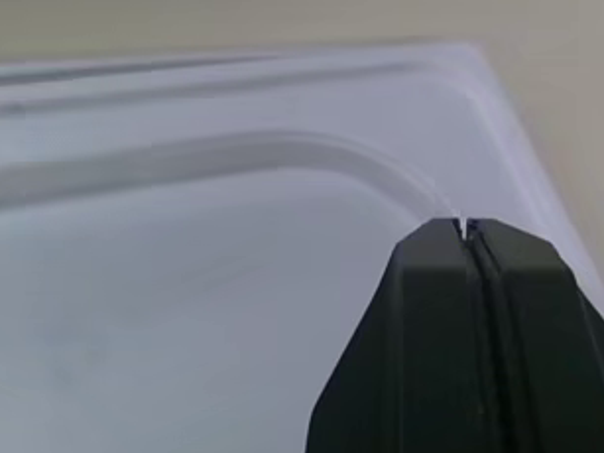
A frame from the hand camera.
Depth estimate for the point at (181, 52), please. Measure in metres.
0.150
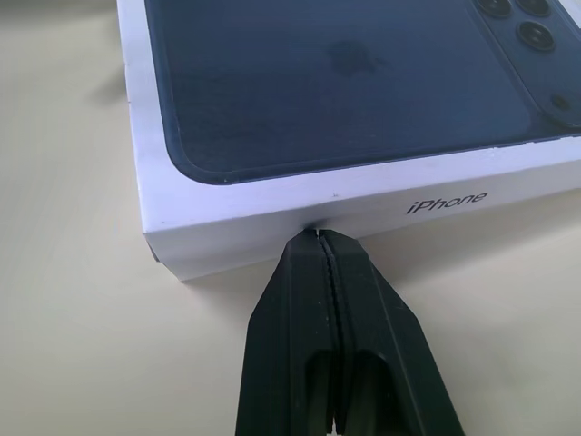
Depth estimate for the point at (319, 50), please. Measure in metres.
0.107
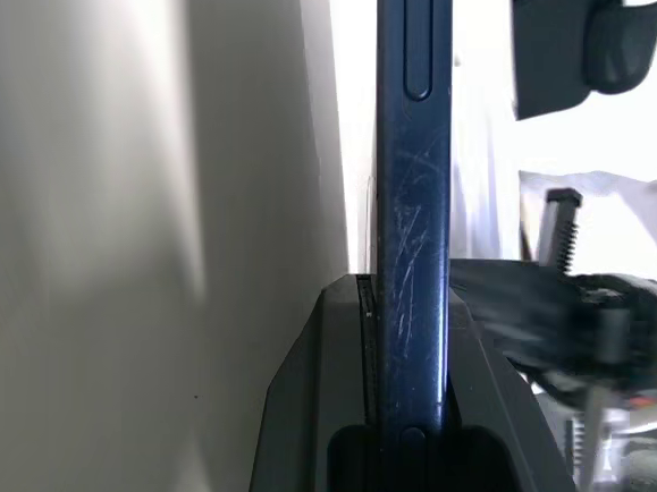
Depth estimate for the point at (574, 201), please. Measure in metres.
0.173
